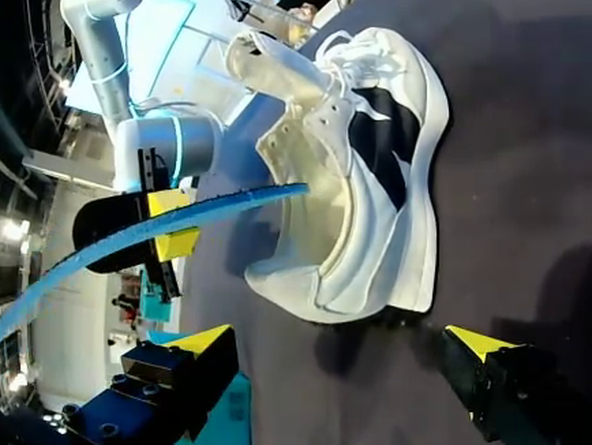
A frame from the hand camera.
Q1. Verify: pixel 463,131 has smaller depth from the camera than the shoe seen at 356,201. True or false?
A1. False.

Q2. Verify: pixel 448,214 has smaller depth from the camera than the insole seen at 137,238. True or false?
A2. False.

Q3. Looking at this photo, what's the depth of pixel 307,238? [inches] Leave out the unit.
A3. 8

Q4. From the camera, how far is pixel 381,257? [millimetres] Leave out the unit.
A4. 168

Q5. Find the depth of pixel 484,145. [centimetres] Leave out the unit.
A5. 17

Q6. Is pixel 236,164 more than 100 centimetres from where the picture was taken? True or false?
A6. False.

